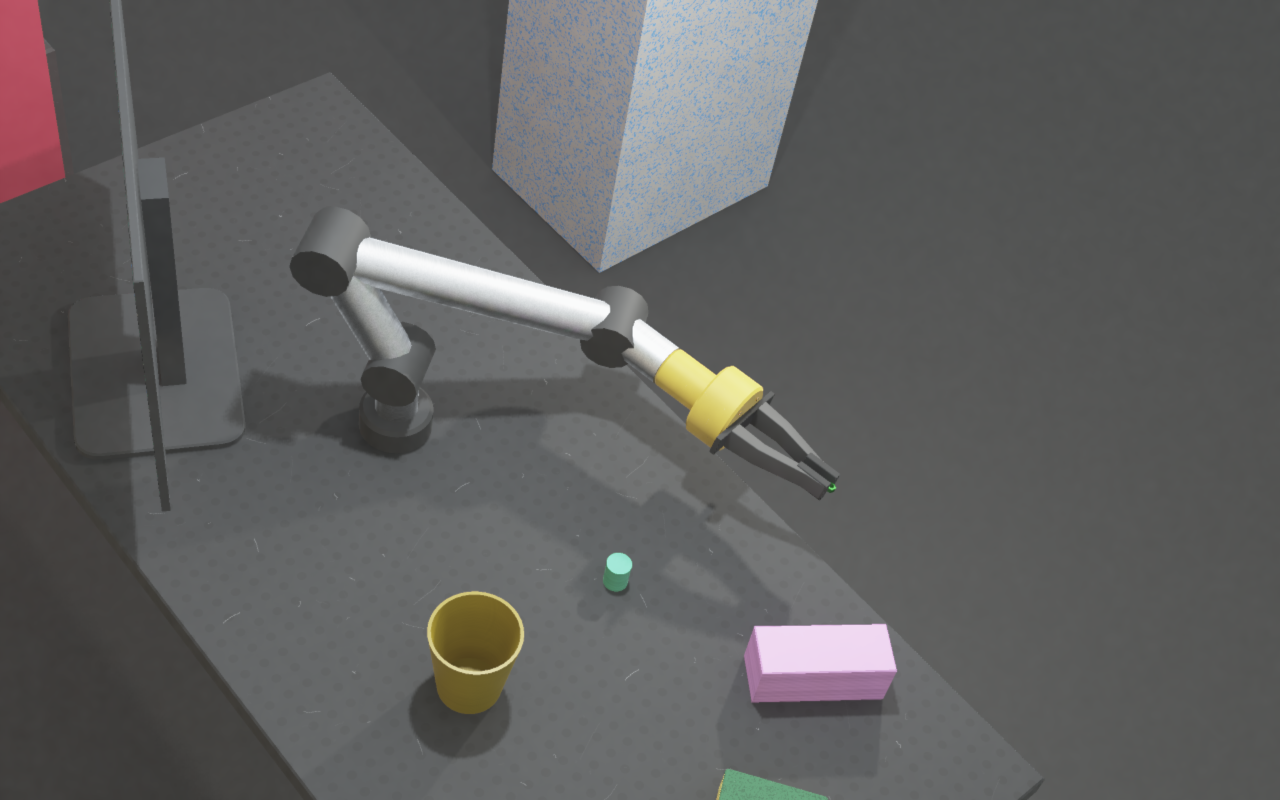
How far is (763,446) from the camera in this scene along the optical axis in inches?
67.37

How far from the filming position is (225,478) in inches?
68.25

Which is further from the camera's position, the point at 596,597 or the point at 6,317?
the point at 6,317

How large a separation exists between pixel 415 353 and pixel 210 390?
0.24 meters

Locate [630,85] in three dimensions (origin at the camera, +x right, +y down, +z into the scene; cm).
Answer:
(-1.4, -47.1, 255.7)

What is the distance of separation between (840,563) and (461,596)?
3.568ft

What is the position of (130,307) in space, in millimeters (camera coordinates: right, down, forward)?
(-551, -100, 1846)

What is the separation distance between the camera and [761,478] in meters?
2.63

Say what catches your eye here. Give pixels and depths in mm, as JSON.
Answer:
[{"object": "cylinder", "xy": [617, 572], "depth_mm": 1690}, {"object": "monitor", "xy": [114, 337], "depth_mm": 1817}]

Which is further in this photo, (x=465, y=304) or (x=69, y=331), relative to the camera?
(x=69, y=331)

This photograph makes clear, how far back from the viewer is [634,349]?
175.6cm

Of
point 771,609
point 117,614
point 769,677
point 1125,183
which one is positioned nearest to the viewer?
point 769,677

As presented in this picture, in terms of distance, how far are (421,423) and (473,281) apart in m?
0.18

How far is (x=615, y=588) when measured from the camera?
1.71m

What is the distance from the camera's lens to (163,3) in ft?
10.34

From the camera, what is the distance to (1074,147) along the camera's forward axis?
10.685 ft

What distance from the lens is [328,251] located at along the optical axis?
1.59 meters

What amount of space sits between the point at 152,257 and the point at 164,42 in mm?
1579
